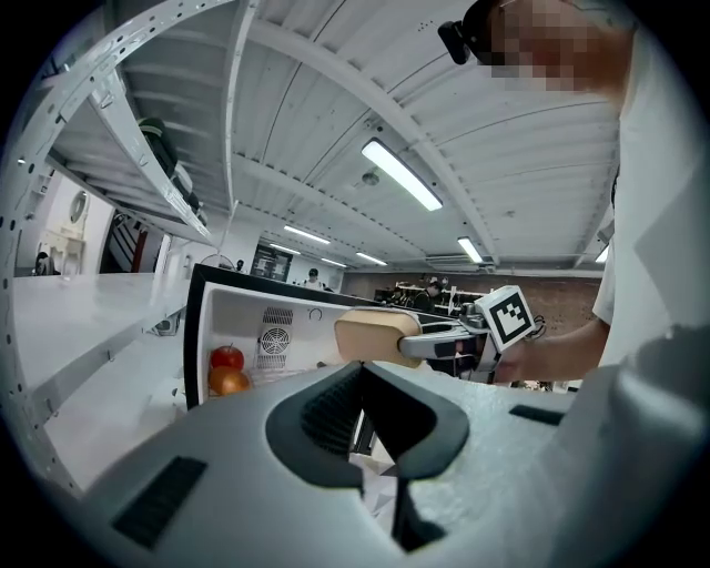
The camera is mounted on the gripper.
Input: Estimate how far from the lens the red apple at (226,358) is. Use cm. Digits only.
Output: 31
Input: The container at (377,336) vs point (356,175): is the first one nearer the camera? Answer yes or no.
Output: Yes
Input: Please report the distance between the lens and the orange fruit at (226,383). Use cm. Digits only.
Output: 25
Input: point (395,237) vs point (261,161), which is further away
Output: point (395,237)
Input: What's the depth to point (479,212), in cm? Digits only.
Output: 215
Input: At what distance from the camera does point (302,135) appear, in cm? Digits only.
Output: 155
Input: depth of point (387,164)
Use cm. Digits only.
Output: 140
